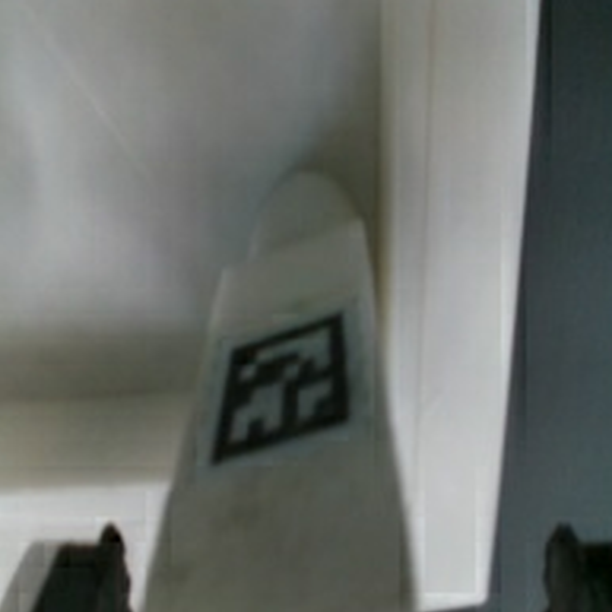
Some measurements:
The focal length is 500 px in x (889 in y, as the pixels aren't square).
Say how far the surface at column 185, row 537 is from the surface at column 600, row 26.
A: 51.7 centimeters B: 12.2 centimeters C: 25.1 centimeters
B
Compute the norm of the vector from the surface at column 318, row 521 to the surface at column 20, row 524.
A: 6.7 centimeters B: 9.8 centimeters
B
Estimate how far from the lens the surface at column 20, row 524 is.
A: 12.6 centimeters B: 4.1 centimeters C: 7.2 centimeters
A
